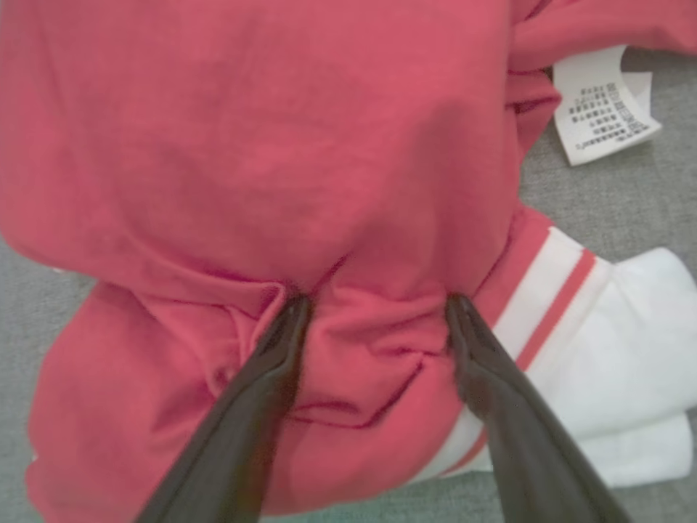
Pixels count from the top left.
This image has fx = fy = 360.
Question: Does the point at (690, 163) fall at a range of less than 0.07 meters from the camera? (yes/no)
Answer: No.

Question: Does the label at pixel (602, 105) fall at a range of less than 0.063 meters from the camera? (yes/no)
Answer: No.

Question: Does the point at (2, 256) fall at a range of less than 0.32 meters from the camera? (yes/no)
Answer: Yes.

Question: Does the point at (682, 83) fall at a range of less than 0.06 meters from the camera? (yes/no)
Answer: No.

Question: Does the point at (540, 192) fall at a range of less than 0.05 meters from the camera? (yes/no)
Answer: No.

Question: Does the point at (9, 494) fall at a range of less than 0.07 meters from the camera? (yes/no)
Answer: No.

